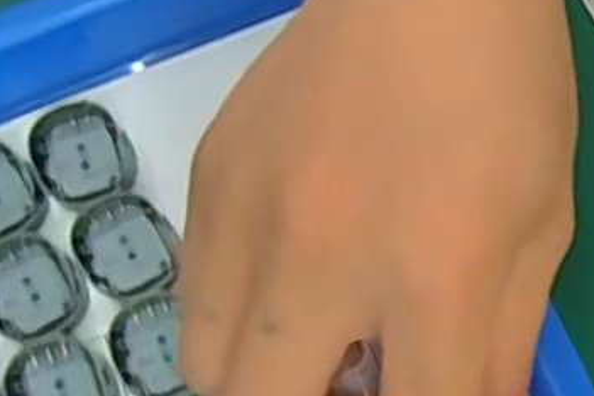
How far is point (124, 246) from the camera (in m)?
0.26
